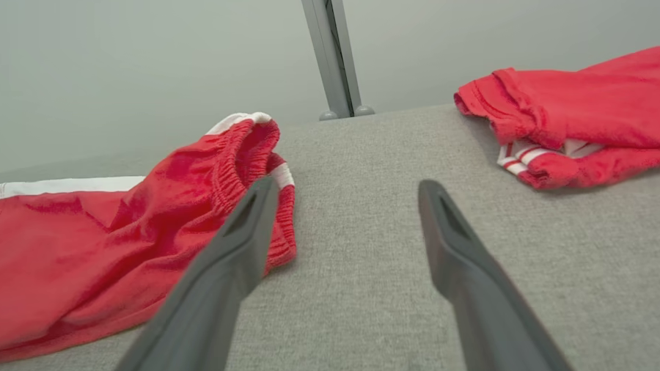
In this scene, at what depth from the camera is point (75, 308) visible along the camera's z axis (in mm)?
203

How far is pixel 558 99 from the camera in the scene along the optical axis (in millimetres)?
257

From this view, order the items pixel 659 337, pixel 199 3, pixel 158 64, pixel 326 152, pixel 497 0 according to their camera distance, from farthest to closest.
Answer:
pixel 158 64, pixel 199 3, pixel 497 0, pixel 326 152, pixel 659 337

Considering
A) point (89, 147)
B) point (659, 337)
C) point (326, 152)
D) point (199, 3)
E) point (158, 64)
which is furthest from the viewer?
point (89, 147)

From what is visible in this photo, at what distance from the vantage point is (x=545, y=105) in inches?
9.57

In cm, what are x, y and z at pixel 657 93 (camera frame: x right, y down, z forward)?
(23.6, -6.6, 23.7)

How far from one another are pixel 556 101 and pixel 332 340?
0.23 m

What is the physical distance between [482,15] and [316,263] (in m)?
0.53

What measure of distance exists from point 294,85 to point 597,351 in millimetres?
612

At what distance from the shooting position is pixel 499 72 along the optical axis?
1.031 ft

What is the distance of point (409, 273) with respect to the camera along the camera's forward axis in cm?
19.6

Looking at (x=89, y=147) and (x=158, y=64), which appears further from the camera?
(x=89, y=147)

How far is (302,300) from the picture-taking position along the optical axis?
19.7cm

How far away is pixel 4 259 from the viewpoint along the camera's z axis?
10.32 inches

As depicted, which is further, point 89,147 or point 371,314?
point 89,147

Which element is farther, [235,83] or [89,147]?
[89,147]

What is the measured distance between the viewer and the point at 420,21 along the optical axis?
1.871 ft

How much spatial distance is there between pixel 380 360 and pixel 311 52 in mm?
564

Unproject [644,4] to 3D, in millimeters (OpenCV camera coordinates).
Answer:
(485, -279, 497)

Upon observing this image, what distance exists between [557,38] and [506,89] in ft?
1.20

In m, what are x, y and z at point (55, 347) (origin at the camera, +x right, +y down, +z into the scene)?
(-0.153, 0.090, 0.207)

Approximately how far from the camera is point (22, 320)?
0.658 ft

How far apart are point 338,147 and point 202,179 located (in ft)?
0.46
